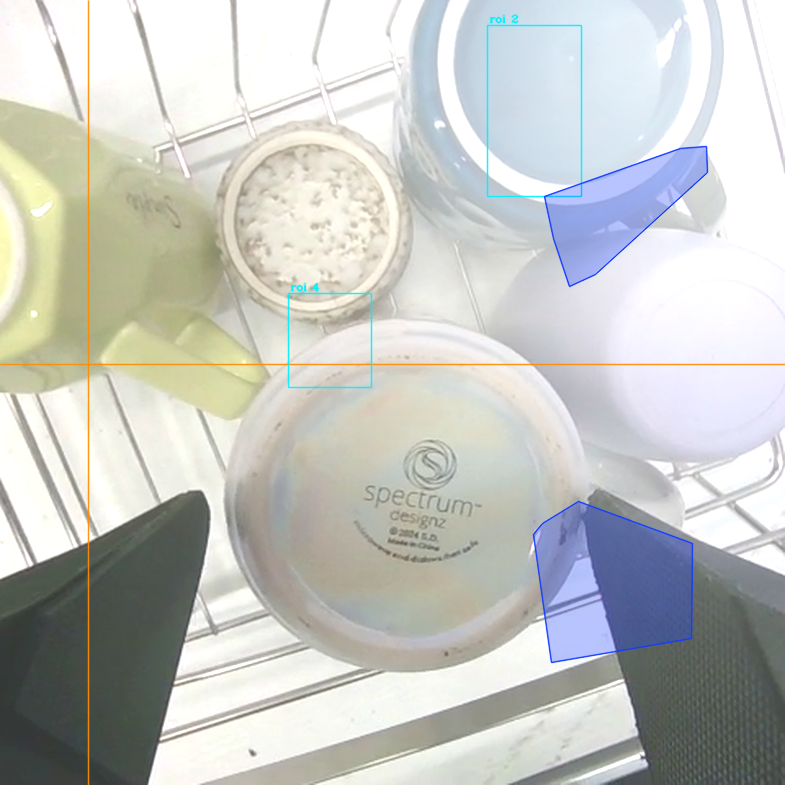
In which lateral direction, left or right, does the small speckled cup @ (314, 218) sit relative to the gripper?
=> left
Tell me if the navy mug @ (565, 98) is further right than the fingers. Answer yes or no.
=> yes
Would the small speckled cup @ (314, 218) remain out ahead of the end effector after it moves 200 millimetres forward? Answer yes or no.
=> no
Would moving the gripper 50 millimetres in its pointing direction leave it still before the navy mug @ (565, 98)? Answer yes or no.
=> yes
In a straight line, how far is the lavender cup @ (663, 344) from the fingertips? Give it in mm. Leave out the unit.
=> 72
